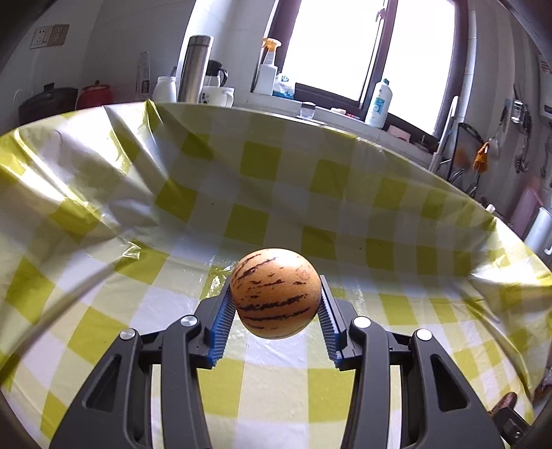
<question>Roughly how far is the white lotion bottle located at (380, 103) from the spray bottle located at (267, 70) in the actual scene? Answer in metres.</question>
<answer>0.500 meters</answer>
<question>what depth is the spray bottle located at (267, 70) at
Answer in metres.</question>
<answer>0.692 meters</answer>
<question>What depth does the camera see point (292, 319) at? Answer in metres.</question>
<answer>0.087 meters</answer>
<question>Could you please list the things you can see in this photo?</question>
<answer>I can see a round orange-brown object with dark streaks, black gripper fingers, a checked table covering, a steel flask, a spray bottle, a white bottle, dark and red pots, and a window.</answer>
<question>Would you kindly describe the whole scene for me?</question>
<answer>A black two-fingered gripper is positioned around a round, orange-brown object with dark streaks, above a shiny yellow and white checked table covering. Behind the table are a bright window, bottles, a steel flask and some pots. Several items also hang on the wall to the right.</answer>
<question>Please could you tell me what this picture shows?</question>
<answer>It shows a black gripper with a round, dark-streaked, orange-brown object between its fingers, over a table with a yellow and white checked covering.</answer>
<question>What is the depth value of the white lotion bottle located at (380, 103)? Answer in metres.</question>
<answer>0.731 meters</answer>
